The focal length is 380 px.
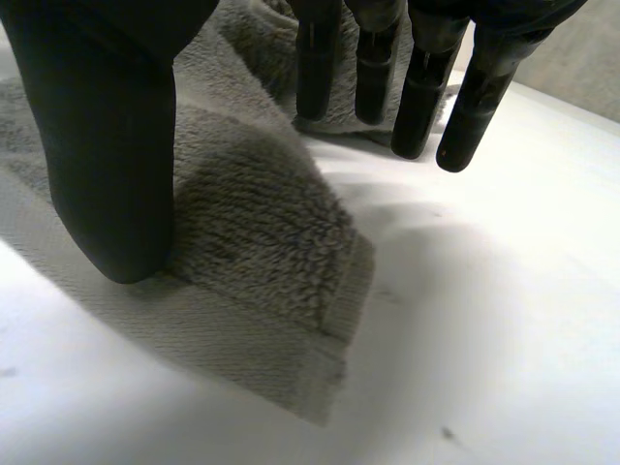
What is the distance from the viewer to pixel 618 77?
630mm

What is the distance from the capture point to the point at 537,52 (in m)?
0.746

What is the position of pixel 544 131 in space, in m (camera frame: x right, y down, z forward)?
(0.291, -0.120, 0.462)

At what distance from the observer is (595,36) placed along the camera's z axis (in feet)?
2.149

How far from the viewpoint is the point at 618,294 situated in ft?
0.604

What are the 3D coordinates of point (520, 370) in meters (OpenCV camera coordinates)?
(0.082, 0.054, 0.145)

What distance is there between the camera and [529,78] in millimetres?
764

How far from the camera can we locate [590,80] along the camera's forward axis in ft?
2.184

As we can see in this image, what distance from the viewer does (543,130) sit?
0.466 metres

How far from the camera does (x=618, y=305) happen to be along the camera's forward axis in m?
0.178
